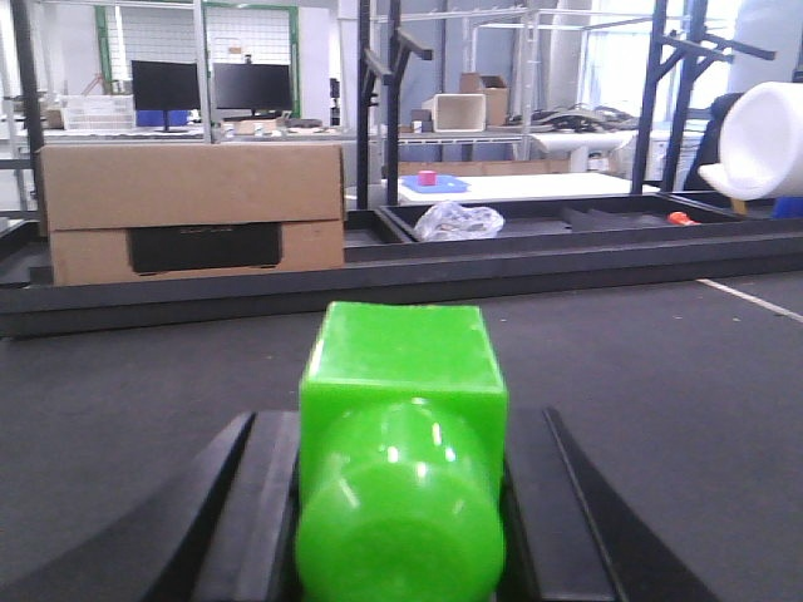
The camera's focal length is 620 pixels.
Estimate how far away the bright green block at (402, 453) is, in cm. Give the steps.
Actual size ≈ 3.0 cm
Opposite edges: (300, 451), (503, 455)
Size in pixels = √((503 - 300)² + (455 - 451)²) = 203 px
Depth = focal length × actual size / size in pixels = 620 × 3.0 / 203 = 9.2 cm
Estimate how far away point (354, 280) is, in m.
1.045
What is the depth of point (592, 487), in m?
0.092
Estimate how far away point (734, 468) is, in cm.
64.1
